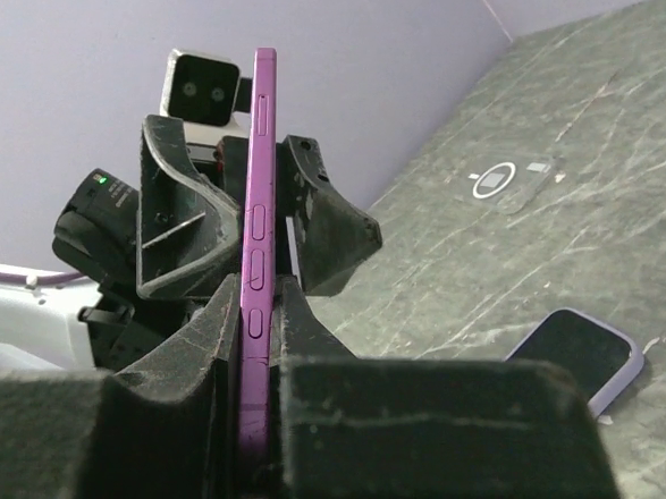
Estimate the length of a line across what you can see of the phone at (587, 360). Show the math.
Real size ≈ 7.3 cm
Edges: (536, 327), (626, 386)
Size in the image = √((626 − 536)² + (386 − 327)²) = 108 px
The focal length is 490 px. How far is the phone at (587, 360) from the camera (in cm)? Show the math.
Distance from the camera = focal length × real size ÷ size in the image = 490 × 7.3 ÷ 108 = 33.1 cm
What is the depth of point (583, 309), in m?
0.362
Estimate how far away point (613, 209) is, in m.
0.404
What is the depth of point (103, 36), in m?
0.698
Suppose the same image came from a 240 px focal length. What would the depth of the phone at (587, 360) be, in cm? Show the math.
Distance from the camera = focal length × real size ÷ size in the image = 240 × 7.3 ÷ 108 = 16.2 cm
